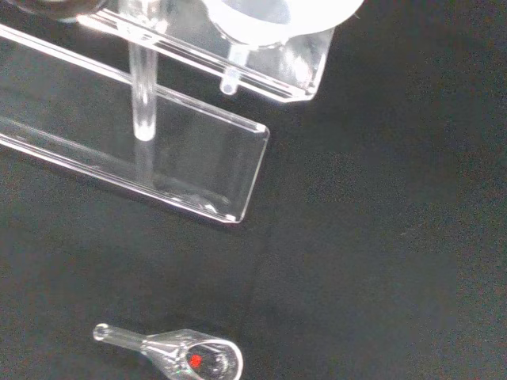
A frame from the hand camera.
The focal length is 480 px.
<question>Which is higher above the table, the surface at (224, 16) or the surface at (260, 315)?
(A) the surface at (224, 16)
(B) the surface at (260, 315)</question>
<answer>A</answer>
